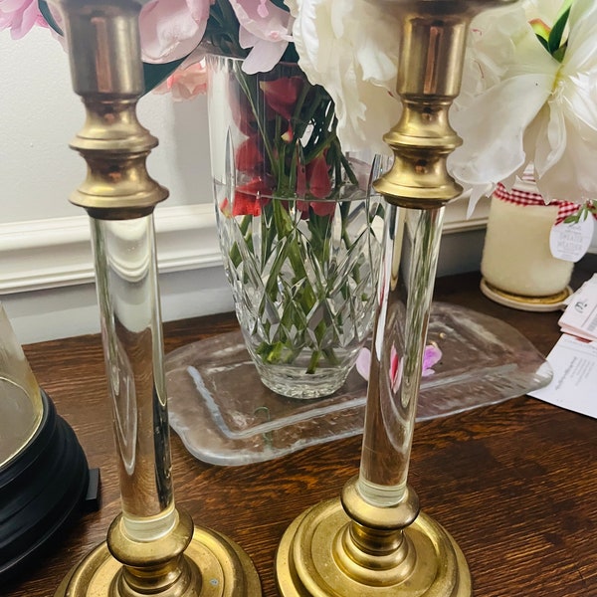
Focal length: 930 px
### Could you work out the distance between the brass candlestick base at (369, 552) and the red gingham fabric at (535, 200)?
420 millimeters.

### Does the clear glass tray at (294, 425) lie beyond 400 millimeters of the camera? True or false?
True.

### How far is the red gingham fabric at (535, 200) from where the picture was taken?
867 millimeters.

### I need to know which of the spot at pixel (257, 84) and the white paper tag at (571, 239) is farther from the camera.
The white paper tag at (571, 239).

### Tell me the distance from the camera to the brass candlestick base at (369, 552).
578 millimeters.

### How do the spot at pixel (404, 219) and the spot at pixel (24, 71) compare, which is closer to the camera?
The spot at pixel (404, 219).

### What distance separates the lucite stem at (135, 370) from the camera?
510 millimeters.

